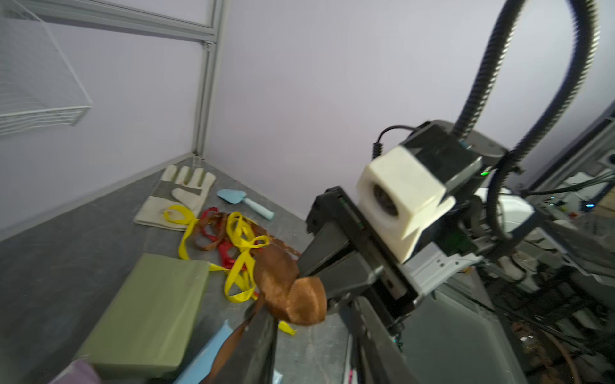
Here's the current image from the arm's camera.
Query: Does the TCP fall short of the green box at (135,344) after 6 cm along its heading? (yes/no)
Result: yes
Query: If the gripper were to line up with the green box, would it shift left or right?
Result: left
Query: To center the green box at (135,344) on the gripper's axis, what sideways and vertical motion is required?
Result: left 26.6 cm, down 25.8 cm
